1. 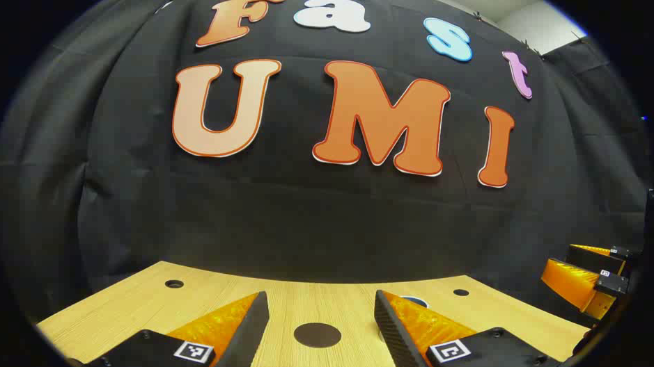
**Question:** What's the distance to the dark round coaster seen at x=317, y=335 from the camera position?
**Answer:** 28.8 centimeters

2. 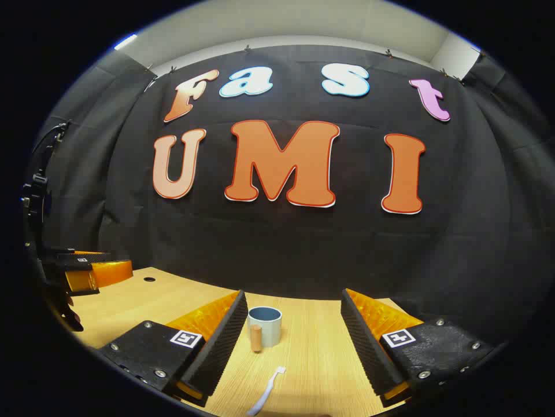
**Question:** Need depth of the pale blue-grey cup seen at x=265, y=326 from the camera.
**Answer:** 30.9 centimeters

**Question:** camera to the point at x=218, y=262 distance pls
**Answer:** 66.6 centimeters

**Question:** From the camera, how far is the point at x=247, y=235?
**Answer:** 63.9 centimeters

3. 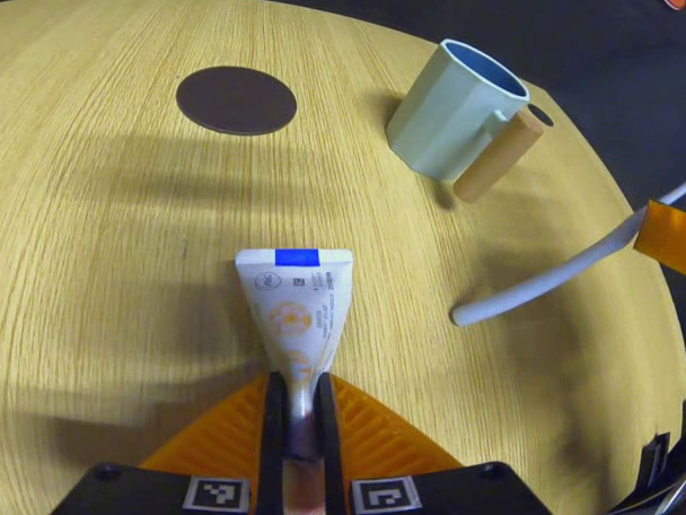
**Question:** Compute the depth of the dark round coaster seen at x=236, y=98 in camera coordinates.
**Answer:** 24.9 centimeters

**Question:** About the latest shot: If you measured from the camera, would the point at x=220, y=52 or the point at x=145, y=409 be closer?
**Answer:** The point at x=145, y=409

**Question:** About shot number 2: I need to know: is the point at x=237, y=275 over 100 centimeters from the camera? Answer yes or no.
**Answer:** No

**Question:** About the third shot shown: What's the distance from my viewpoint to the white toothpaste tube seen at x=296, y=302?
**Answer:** 13.3 centimeters

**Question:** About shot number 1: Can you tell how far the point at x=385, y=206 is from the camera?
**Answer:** 56.6 centimeters

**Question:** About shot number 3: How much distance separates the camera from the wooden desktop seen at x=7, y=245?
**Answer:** 13.4 centimeters

